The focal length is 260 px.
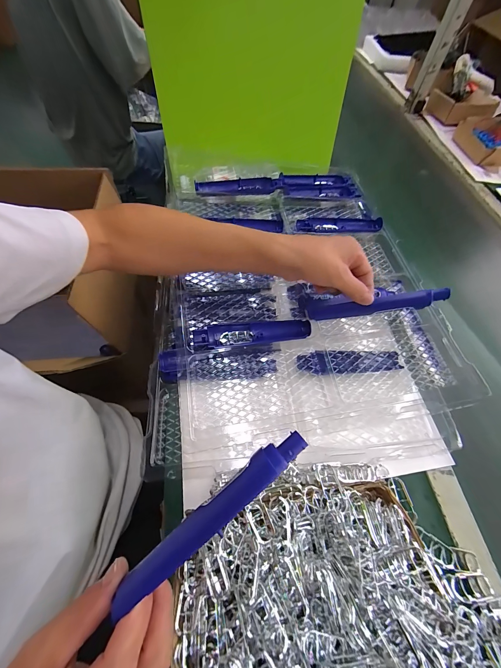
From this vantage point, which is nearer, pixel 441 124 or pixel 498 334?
pixel 498 334

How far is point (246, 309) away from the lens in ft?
1.406

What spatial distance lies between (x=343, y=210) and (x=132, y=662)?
67.3 centimetres

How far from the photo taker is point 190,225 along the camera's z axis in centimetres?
31.9

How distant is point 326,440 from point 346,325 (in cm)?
18.4

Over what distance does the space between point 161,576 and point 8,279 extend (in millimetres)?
268

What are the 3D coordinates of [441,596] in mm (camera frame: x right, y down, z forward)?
(190, 261, 262)

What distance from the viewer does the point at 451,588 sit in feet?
0.955

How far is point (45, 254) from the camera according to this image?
25.2 centimetres

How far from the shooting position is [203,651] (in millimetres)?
241

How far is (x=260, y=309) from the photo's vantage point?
43.2 cm

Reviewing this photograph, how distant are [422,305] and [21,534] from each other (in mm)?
524

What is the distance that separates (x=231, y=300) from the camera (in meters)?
0.431

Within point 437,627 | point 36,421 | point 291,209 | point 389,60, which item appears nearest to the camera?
point 437,627

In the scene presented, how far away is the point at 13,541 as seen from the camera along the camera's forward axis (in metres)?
0.267

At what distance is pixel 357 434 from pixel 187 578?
262 mm

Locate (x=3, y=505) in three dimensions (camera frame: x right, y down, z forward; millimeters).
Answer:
(-252, 175, 269)

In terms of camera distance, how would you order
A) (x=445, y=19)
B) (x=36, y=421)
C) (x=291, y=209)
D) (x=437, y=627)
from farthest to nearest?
(x=445, y=19), (x=291, y=209), (x=36, y=421), (x=437, y=627)

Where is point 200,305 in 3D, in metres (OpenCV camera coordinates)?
(-0.080, -0.046, 0.423)

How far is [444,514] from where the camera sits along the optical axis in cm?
34.0

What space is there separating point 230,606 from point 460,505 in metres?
0.308

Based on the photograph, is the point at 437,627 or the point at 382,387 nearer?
the point at 437,627
